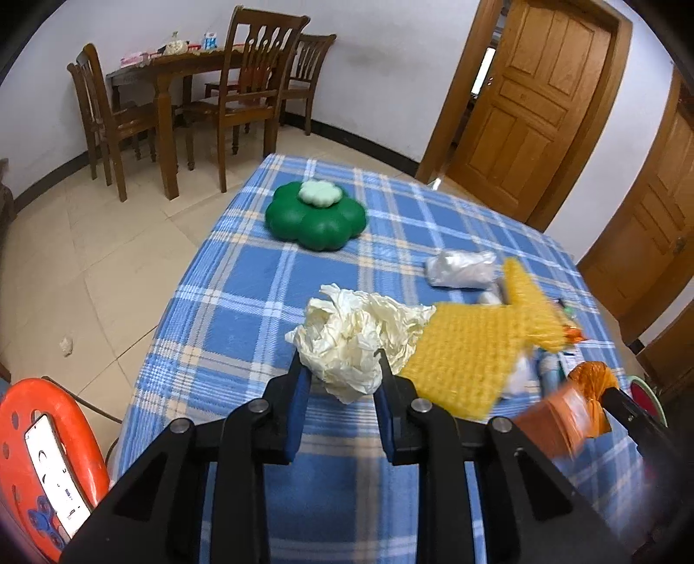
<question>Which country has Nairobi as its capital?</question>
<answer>Kenya</answer>
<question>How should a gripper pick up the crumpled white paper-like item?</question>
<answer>Close the jaws gently around it, since it is light and easily squashed.</answer>
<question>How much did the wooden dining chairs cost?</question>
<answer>The photo can't show what the chairs cost, so I can't tell.</answer>
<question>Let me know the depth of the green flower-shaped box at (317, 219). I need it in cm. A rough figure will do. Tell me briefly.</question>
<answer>Close to 22 cm.</answer>
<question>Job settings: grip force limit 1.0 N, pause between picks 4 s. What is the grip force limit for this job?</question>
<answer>The grip force limit is 1.0 N.</answer>
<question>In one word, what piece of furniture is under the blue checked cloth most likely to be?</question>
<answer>Table</answer>
